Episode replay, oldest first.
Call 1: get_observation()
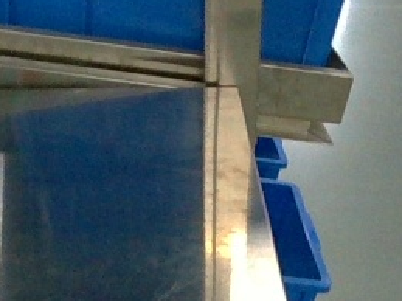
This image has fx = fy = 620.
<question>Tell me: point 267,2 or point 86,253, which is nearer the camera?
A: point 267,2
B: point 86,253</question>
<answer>B</answer>
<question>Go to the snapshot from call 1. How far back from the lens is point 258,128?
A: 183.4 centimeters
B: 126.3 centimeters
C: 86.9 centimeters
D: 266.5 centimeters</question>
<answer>C</answer>
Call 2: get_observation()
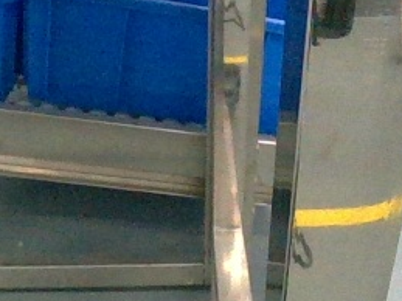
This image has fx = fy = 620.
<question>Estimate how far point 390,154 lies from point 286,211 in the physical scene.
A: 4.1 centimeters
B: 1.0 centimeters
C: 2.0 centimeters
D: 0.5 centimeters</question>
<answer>A</answer>
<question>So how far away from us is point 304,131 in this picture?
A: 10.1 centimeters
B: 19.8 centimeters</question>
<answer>B</answer>
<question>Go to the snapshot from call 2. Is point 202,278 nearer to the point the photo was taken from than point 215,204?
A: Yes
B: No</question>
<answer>B</answer>
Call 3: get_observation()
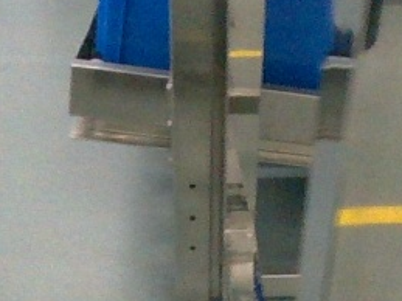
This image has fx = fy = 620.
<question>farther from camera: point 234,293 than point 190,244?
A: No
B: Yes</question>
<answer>A</answer>
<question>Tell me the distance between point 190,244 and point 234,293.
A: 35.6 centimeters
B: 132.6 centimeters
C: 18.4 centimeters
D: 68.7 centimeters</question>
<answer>C</answer>
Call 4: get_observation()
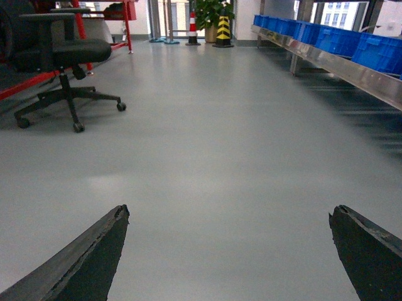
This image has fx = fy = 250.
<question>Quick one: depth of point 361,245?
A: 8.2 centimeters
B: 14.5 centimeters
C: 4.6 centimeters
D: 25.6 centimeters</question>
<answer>A</answer>
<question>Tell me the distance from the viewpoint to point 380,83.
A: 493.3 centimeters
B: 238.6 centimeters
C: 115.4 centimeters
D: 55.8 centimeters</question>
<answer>C</answer>
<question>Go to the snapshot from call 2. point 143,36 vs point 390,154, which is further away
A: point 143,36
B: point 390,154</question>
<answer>A</answer>
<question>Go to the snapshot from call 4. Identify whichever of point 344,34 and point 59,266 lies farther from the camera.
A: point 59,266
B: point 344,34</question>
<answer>B</answer>
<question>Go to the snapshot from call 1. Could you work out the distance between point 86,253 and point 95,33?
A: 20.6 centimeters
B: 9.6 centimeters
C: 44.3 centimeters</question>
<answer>C</answer>
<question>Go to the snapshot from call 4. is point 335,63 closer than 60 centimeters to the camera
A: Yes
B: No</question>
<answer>B</answer>
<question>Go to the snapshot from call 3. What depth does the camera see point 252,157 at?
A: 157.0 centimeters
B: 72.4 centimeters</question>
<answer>B</answer>
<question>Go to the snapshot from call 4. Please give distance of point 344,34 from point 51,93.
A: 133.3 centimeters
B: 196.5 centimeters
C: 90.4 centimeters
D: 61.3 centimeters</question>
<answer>B</answer>
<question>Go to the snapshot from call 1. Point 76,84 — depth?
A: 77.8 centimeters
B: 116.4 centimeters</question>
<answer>A</answer>
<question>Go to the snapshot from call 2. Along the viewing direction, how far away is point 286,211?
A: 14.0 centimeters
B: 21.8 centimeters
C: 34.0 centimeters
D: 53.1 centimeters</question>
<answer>B</answer>
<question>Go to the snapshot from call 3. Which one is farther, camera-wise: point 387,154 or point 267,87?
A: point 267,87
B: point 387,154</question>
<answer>A</answer>
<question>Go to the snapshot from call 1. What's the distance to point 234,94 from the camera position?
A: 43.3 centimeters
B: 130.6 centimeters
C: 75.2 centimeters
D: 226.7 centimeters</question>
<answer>C</answer>
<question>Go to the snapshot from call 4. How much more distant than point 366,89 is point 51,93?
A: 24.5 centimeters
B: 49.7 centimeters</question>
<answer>B</answer>
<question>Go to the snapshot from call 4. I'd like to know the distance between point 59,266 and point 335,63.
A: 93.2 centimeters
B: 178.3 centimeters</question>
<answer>B</answer>
